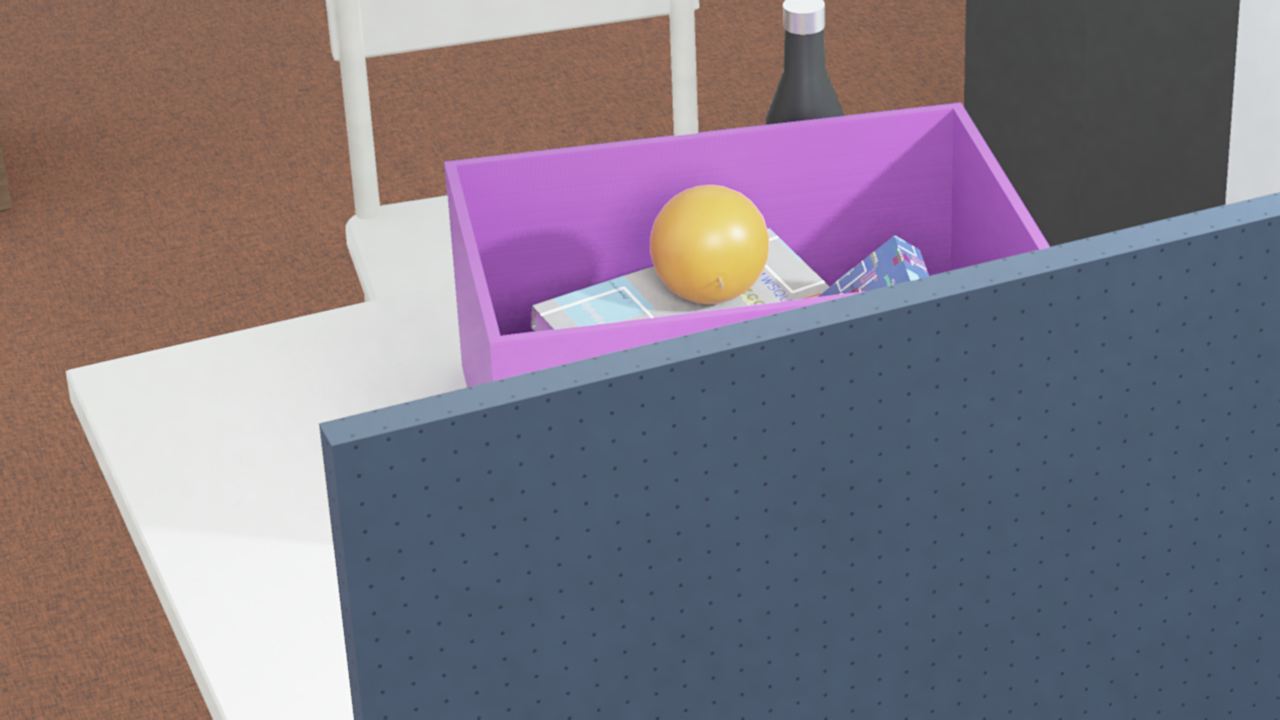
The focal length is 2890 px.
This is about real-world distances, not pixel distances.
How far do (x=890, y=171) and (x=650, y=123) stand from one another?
7.929 feet

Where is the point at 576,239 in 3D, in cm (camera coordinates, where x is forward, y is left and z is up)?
(210.7, 4.6, 8.8)

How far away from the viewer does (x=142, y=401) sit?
2127 mm

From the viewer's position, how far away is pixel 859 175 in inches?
83.47

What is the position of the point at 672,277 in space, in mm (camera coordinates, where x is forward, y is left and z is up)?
(1987, -22, 57)

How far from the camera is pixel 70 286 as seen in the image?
4150mm

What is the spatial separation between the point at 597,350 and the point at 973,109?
2.423 metres

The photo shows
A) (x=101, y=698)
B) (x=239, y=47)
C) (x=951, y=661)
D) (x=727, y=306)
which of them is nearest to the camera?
(x=951, y=661)

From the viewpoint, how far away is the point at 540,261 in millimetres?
2111

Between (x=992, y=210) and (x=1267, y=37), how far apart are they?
49.8cm

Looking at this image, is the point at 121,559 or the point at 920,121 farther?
the point at 121,559

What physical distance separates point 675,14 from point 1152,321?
1.960m

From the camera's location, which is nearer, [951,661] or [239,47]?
[951,661]

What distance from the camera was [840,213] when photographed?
2.134m

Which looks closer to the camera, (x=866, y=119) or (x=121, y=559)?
(x=866, y=119)

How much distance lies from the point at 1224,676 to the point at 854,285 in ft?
1.820

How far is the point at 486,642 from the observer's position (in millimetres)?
1309

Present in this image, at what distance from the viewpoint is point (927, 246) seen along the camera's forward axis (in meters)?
2.161

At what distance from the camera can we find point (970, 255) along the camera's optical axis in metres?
2.109

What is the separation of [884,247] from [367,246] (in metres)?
1.359

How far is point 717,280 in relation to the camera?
198.0 cm

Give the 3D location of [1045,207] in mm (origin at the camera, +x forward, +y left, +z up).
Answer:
(4055, -569, 214)

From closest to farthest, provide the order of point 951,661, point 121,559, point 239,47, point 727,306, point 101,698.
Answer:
point 951,661, point 727,306, point 101,698, point 121,559, point 239,47
